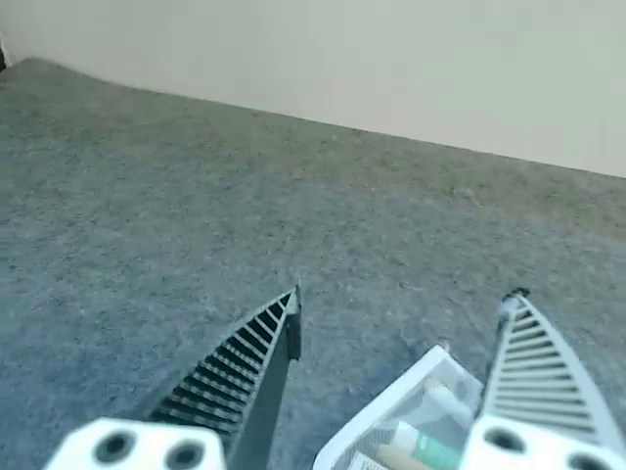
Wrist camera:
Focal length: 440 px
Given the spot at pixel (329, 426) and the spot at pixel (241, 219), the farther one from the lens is the spot at pixel (241, 219).
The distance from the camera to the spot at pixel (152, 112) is 55 cm.
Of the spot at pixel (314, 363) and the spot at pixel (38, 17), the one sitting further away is the spot at pixel (38, 17).
